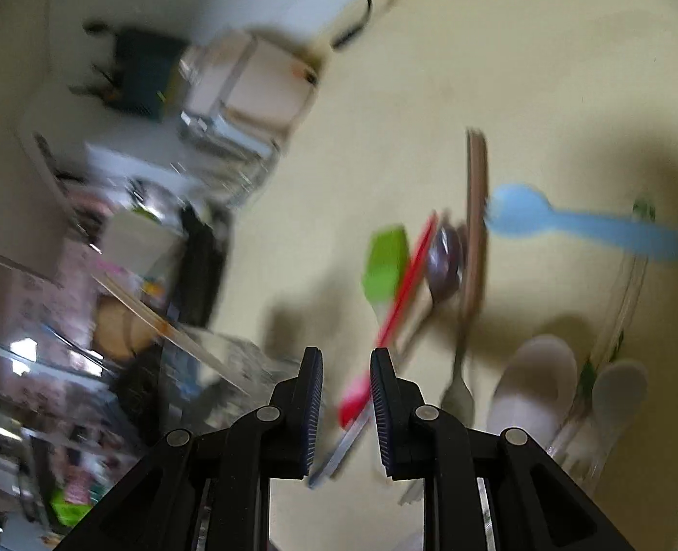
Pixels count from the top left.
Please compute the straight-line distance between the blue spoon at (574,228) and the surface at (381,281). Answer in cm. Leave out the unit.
11
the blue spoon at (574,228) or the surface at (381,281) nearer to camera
blue spoon at (574,228)
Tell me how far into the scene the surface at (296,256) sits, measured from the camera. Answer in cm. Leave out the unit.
30
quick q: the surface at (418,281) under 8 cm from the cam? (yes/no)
no
